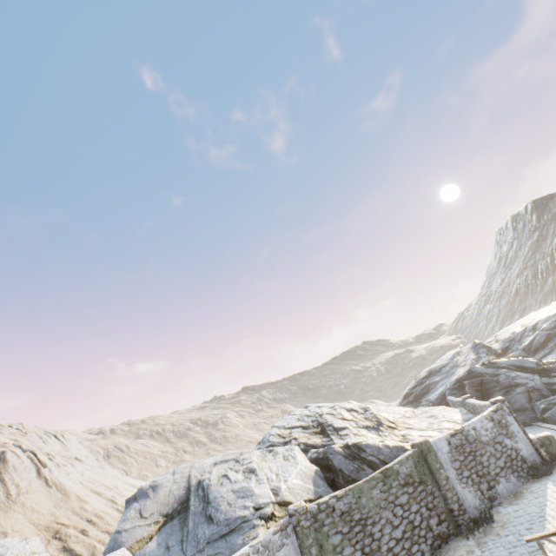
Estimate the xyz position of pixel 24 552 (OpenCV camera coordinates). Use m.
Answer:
(-9.28, 10.08, 10.19)

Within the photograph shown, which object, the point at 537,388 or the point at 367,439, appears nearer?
the point at 367,439

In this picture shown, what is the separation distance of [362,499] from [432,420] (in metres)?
13.0

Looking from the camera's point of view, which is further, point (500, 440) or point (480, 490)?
point (500, 440)

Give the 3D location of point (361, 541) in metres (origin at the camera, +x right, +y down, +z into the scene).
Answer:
(3.03, 9.54, 10.06)

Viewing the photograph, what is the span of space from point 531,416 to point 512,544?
14565 millimetres

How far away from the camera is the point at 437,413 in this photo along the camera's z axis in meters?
22.2

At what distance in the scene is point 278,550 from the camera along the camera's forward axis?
930cm

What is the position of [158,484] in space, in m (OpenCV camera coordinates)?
(-6.21, 10.72, 14.45)

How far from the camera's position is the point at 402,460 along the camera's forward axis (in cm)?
1190

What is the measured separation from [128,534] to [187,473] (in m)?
3.99

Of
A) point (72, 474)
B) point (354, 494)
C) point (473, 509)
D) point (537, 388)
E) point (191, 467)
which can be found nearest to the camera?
point (354, 494)

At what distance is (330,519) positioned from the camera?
10.2 meters

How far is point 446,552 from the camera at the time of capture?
33.4 ft

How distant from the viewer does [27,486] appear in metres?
25.8

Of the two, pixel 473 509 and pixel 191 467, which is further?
pixel 191 467

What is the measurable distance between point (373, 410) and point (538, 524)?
12887 mm

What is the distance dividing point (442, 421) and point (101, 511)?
101ft

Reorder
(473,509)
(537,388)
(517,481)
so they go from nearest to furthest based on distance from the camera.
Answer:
(473,509), (517,481), (537,388)

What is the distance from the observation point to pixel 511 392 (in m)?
21.4

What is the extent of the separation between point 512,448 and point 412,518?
6.77 metres

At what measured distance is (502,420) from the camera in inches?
556

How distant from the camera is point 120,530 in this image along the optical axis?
38.6 feet
